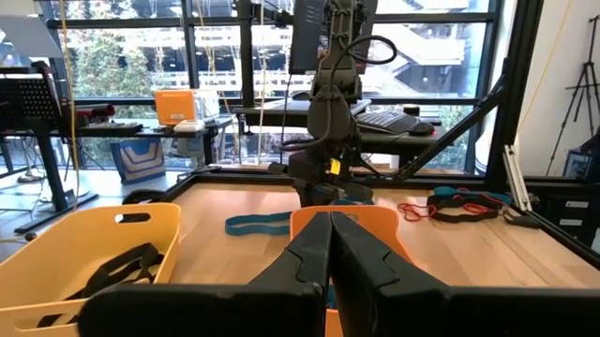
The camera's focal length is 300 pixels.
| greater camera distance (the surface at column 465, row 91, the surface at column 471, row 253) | surface at column 465, row 91 |
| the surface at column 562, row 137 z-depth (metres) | 3.1 |
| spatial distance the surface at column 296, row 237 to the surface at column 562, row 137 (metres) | 4.0 |
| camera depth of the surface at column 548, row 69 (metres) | 2.9 |
